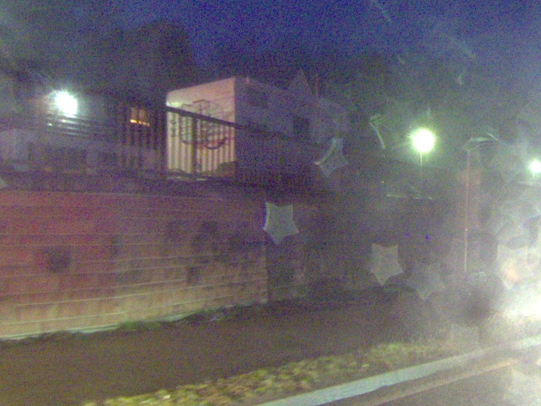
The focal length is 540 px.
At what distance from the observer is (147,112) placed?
739 cm

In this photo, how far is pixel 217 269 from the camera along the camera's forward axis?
812cm

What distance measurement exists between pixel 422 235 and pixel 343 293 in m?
5.38

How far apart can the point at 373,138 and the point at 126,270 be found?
150 ft

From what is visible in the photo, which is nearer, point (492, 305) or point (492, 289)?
point (492, 305)

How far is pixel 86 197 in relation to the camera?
6505 mm

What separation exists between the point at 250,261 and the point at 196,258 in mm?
1213

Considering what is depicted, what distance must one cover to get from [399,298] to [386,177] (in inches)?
210

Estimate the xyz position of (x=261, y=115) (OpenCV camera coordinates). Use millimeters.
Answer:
(-195, -1990, 12887)

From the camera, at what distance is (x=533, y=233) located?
2712cm

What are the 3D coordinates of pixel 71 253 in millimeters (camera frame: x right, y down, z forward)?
(-2243, 550, 6357)

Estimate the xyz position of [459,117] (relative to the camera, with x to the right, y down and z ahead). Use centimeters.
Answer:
(2277, -995, 6328)

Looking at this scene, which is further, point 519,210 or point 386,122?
point 386,122

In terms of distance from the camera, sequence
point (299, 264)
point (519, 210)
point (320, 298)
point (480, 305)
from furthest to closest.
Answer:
point (519, 210) → point (299, 264) → point (320, 298) → point (480, 305)

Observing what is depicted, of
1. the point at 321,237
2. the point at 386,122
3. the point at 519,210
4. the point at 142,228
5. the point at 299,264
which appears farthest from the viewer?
the point at 386,122

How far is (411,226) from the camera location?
562 inches

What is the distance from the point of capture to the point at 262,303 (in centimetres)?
871

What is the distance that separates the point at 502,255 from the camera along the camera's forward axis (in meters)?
21.9

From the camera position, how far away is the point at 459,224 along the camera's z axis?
1152 cm

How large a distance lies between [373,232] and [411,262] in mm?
2203

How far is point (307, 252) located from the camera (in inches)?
397

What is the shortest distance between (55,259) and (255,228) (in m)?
3.46

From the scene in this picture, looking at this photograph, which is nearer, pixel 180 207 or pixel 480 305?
pixel 180 207
